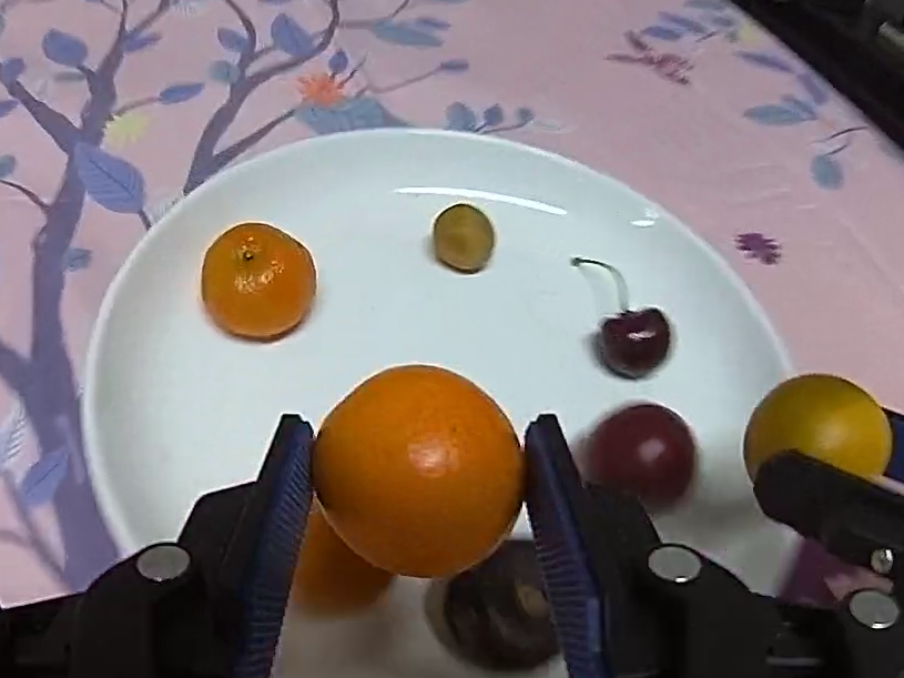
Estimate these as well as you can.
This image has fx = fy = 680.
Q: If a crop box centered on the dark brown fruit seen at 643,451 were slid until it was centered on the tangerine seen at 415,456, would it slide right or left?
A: Left
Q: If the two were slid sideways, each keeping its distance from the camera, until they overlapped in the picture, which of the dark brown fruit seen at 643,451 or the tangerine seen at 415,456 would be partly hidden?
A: The dark brown fruit
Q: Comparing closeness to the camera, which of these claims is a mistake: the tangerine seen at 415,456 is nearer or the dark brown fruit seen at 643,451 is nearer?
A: The dark brown fruit is nearer
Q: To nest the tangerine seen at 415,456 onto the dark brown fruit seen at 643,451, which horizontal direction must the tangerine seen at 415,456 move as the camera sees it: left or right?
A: Right
